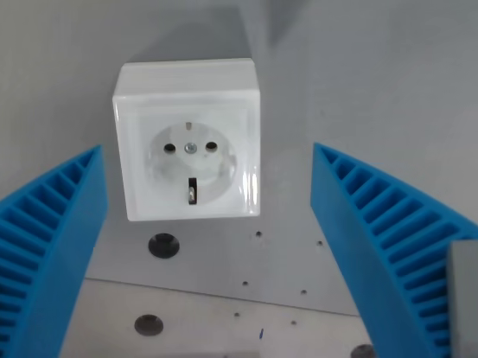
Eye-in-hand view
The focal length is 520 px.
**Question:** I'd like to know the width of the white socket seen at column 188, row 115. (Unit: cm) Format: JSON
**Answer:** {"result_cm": 6.0}

